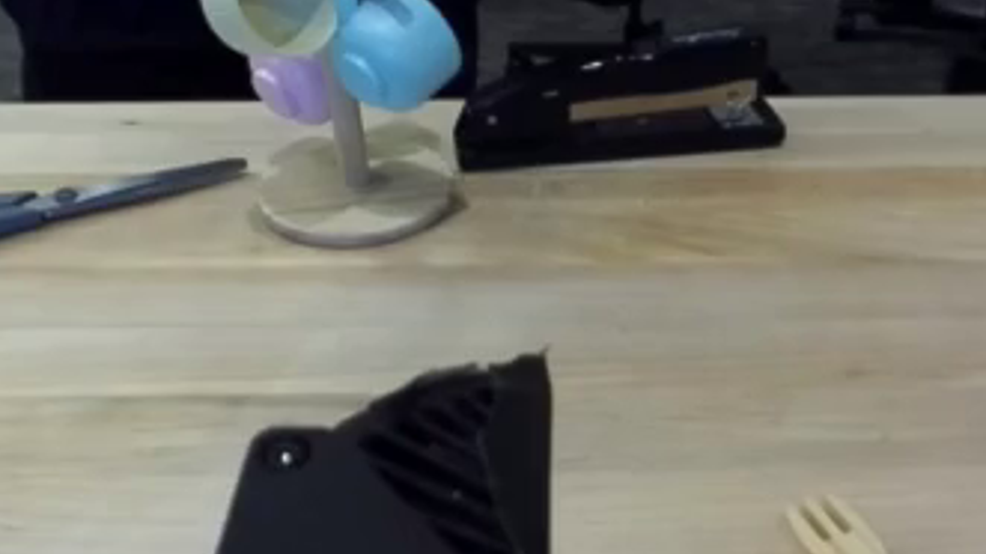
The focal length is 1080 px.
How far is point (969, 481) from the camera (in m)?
0.405
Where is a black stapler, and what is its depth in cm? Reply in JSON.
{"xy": [662, 99], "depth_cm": 59.0}
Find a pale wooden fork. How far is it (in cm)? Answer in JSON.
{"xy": [841, 543], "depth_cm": 37.5}
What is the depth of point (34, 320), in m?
0.482
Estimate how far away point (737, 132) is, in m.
0.603
